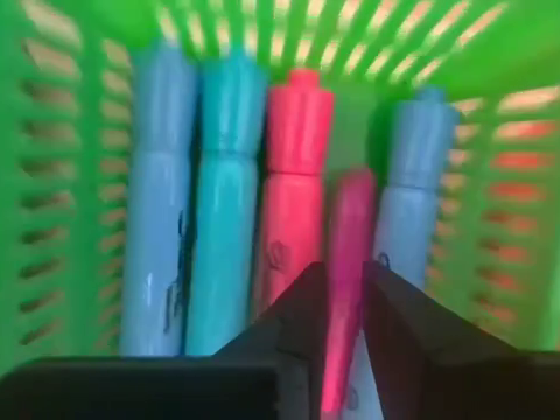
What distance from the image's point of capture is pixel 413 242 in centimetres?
10.6

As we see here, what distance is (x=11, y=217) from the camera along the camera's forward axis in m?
0.08

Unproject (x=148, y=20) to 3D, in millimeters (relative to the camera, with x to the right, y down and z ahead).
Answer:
(-32, -47, 97)

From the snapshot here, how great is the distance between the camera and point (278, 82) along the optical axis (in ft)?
0.38

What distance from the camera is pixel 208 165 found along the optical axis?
10.6 cm

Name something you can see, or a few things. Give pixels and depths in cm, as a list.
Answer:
- pink marker (349, 228): 10.7 cm

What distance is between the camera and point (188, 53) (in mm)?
106

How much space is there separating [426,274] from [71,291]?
0.10 meters

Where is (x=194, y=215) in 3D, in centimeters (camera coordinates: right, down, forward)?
(-2.5, 0.2, 11.3)

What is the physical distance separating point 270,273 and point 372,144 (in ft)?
0.17

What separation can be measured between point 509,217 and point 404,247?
2.9 cm

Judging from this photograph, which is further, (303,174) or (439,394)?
(303,174)

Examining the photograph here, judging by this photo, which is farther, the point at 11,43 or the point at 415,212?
the point at 415,212

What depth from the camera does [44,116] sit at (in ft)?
0.27

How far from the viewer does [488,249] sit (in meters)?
0.10

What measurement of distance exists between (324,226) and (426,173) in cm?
3.4

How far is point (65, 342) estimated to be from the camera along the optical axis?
9.7 centimetres

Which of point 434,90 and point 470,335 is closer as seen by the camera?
point 470,335
